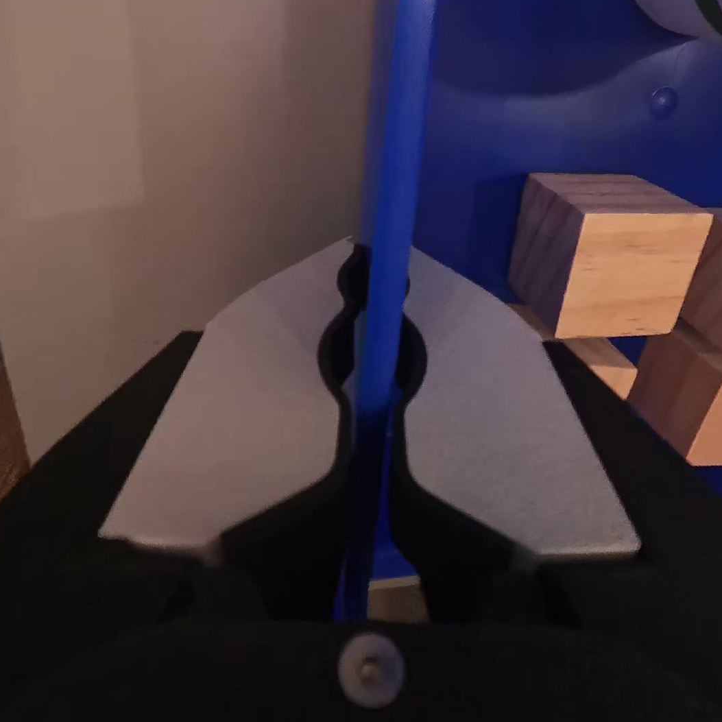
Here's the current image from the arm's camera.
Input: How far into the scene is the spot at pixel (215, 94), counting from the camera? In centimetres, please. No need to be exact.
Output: The depth is 15 centimetres.
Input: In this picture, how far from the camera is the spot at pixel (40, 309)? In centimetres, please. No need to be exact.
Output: The camera is 17 centimetres from the spot at pixel (40, 309).
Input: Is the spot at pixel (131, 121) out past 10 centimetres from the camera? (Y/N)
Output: Y.
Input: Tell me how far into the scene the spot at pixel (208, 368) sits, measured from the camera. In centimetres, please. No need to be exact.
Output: 9 centimetres, roughly.
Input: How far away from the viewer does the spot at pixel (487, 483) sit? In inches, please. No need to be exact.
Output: Its depth is about 3 inches.
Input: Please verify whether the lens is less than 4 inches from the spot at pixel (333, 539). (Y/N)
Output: Y.
